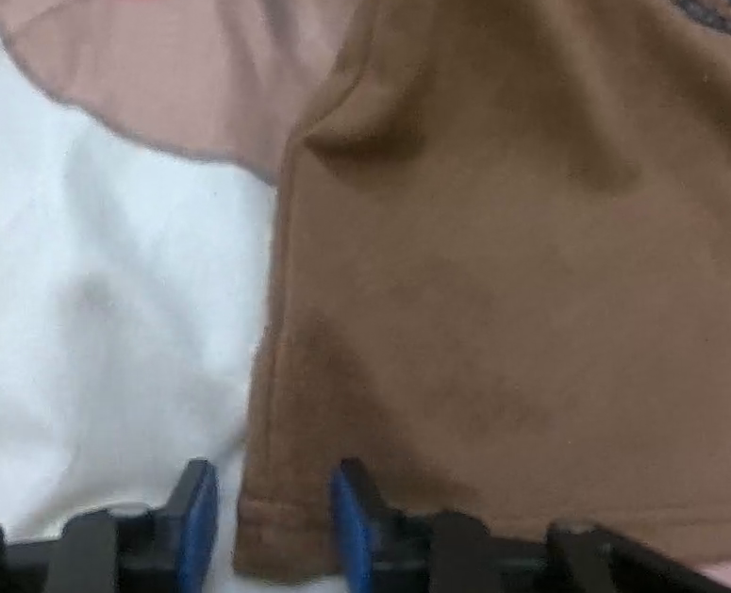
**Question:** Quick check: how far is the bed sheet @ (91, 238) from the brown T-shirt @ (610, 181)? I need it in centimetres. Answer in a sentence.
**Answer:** The Euclidean distance from the bed sheet @ (91, 238) to the brown T-shirt @ (610, 181) measures 14.3cm.

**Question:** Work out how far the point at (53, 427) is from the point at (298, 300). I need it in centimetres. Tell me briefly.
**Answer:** Straight-line distance, the point at (53, 427) to the point at (298, 300): 5.9cm.

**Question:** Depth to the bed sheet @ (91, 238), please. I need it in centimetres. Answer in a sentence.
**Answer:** The bed sheet @ (91, 238) sits 14.3cm from the camera.

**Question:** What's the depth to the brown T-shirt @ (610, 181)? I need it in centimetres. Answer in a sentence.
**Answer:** The image puts the brown T-shirt @ (610, 181) at a depth of 19.5cm.

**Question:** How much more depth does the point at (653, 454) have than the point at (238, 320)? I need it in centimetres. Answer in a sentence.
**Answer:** Along the optical axis, the point at (653, 454) lies beyond the point at (238, 320) by 2.6cm.

